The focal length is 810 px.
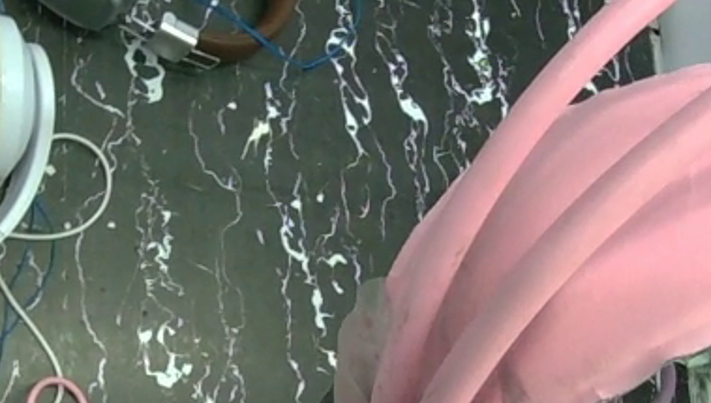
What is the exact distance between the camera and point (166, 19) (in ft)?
1.763

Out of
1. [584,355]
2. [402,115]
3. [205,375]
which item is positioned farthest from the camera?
[402,115]

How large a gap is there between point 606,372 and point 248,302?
1.603ft

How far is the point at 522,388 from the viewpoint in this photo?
9.2 cm

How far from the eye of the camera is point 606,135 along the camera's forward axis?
10.7 centimetres

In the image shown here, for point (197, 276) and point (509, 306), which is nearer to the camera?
point (509, 306)

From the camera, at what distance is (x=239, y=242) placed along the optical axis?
572 millimetres

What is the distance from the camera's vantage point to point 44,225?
1.671 feet

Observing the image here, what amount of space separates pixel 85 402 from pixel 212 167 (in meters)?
0.180

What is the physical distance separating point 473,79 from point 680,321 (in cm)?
65.4

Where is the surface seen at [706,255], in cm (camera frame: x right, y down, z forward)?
(3.9, 0.6, 8.8)

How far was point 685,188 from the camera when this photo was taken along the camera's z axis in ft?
0.309

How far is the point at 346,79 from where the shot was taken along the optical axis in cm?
65.5

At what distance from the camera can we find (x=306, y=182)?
0.612 m

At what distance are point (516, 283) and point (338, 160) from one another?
54.2cm

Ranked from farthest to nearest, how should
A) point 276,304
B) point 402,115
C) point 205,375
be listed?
point 402,115 → point 276,304 → point 205,375

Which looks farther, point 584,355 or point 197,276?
point 197,276

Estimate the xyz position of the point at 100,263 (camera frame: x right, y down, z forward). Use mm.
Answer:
(-159, 40, 520)

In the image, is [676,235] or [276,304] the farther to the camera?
[276,304]

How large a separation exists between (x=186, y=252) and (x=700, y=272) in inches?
19.19

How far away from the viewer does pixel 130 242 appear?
1.750 feet

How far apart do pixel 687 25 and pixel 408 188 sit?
1.460ft

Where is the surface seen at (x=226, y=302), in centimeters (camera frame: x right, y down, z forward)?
(-8.7, 7.0, 55.6)
